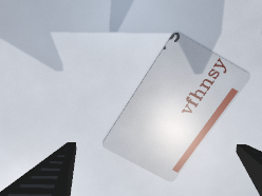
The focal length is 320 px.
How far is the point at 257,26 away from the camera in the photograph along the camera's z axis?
18.4cm

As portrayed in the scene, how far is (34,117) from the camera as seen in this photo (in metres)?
0.197

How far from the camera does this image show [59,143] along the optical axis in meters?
0.205

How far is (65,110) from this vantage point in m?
0.196

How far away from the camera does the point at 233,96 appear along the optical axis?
0.199 metres

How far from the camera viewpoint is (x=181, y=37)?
0.183 meters

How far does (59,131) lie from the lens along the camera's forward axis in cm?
20.2

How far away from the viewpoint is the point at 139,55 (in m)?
0.186

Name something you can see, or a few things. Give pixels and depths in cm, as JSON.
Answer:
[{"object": "card", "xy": [176, 107], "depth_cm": 19.9}]
